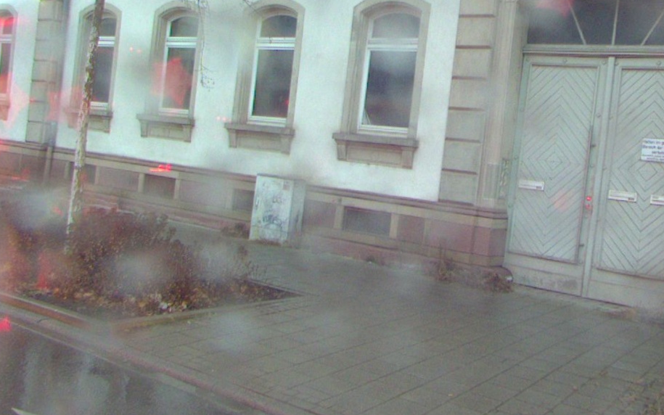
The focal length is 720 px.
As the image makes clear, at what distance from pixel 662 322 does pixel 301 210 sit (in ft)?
18.7

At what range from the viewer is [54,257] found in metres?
7.75

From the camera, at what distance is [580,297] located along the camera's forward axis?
9.26 meters

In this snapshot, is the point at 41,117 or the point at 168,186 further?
the point at 41,117

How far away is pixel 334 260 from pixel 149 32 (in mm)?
6403

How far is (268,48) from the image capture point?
12552mm

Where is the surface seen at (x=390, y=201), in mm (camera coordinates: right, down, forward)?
(881, -93, 10694)

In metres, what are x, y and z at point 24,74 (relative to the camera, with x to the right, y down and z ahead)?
(-6.70, -2.82, 16.49)

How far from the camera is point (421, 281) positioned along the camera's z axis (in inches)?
384

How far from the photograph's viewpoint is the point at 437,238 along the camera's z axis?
10014 millimetres

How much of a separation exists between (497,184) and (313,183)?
3.21 metres

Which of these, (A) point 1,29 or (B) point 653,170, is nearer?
(B) point 653,170

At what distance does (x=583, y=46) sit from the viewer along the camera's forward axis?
9351mm

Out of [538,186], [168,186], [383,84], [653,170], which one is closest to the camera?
[653,170]

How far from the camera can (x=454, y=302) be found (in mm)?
9343

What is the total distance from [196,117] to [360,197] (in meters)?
3.97

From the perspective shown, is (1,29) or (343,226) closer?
(343,226)

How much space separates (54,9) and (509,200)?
1085 centimetres

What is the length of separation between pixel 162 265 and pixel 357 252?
4097mm

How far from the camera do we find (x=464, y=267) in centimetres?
976

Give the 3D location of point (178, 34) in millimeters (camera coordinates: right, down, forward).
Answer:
(-2934, -3219, 14141)

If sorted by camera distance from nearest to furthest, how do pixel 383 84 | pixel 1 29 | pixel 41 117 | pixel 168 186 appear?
pixel 383 84, pixel 168 186, pixel 41 117, pixel 1 29

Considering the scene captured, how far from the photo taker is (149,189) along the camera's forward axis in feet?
46.8
